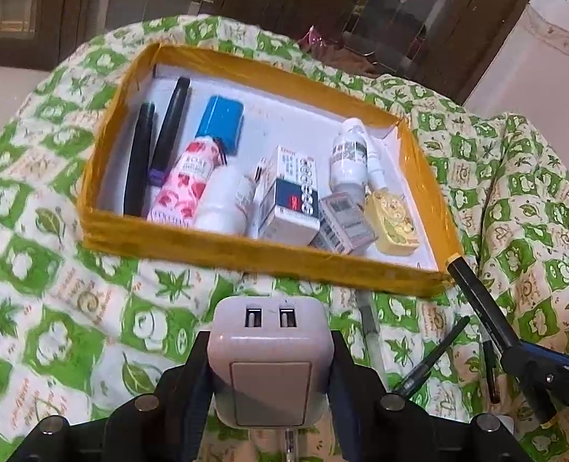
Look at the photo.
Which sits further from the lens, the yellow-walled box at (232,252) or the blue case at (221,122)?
the blue case
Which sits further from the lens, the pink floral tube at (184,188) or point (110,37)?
point (110,37)
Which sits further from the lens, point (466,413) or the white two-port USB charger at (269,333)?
point (466,413)
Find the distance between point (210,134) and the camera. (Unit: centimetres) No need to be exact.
about 26 cm
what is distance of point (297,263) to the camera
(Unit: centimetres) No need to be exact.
about 22 cm
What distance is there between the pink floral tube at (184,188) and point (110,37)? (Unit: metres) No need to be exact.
about 0.27 m
